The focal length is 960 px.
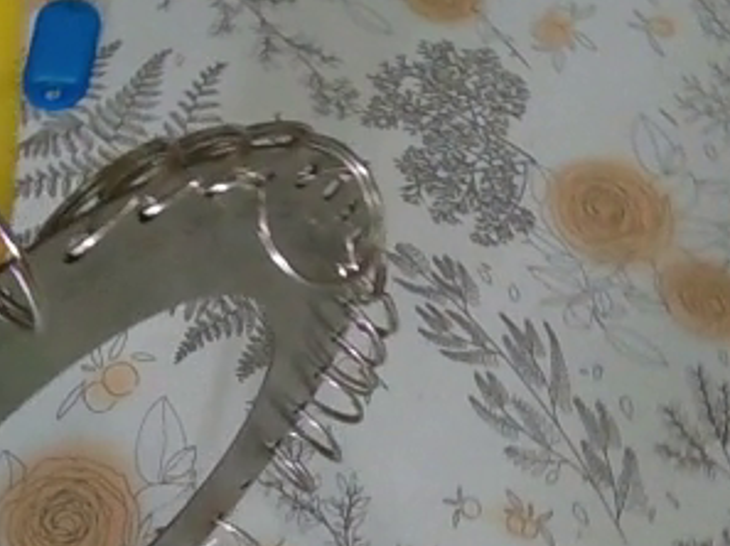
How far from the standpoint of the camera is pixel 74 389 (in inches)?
10.53

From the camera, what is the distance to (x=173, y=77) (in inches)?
12.98

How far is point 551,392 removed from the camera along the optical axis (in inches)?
11.21

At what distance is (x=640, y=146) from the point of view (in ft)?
1.104

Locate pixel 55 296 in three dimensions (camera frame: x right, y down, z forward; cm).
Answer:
(-3.5, 0.3, 10.7)

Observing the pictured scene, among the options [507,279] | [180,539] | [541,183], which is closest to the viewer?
[180,539]

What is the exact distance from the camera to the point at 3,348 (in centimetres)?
10.3

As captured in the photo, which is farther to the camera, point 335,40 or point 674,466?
point 335,40

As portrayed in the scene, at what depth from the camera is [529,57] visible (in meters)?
0.352

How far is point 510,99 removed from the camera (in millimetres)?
341

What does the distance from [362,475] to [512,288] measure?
0.256 feet

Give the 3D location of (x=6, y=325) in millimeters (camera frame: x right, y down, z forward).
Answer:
(-39, 6, 103)

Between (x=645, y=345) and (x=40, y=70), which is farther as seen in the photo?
(x=40, y=70)

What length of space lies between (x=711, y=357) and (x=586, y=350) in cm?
3.9

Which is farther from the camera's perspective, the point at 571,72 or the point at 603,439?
the point at 571,72

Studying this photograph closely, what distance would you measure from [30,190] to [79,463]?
9.4 centimetres

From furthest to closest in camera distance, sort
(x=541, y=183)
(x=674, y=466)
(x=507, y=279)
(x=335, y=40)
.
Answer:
(x=335, y=40), (x=541, y=183), (x=507, y=279), (x=674, y=466)

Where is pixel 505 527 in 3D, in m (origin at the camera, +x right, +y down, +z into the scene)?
(0.038, 0.070, 0.262)

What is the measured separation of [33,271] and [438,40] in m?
0.270

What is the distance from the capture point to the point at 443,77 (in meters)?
0.343

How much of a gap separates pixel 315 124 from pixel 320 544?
0.142m

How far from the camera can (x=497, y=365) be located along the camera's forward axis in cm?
28.8

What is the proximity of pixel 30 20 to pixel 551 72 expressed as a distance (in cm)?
18.5
